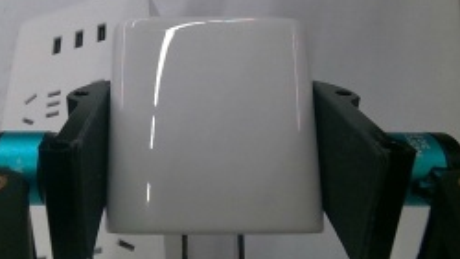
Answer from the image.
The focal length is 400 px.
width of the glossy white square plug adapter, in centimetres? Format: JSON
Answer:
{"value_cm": 4.1}
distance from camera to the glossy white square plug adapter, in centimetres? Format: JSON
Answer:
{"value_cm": 7.7}
